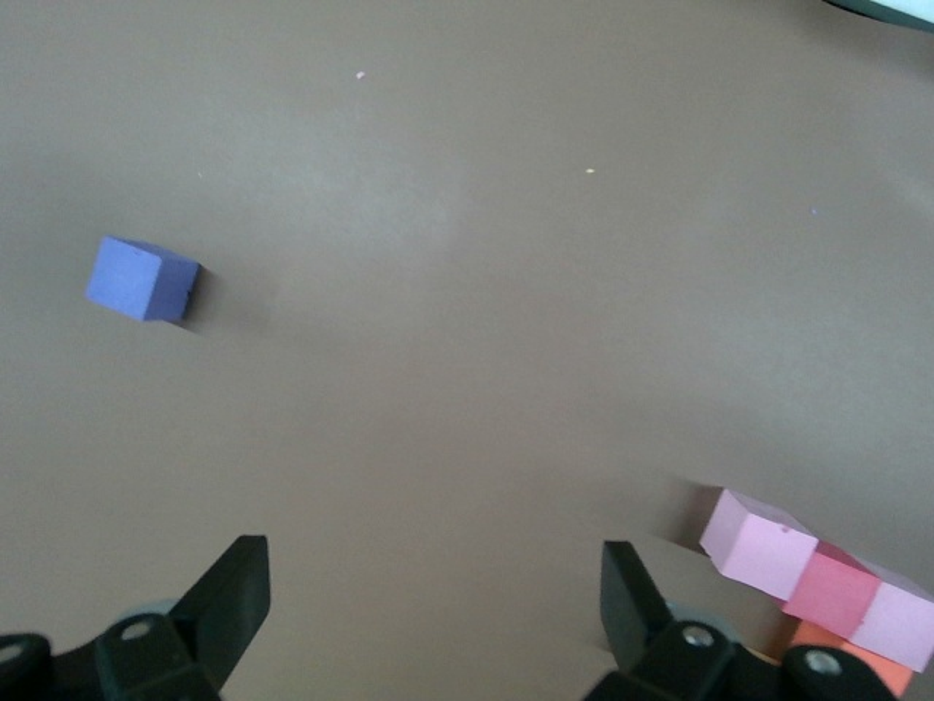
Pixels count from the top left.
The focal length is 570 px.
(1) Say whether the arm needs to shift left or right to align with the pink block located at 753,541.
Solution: right
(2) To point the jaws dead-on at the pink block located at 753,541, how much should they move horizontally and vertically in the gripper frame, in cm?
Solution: 24.4 to the right, then 11.7 down
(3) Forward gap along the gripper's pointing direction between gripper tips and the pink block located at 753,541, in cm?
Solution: 29.2
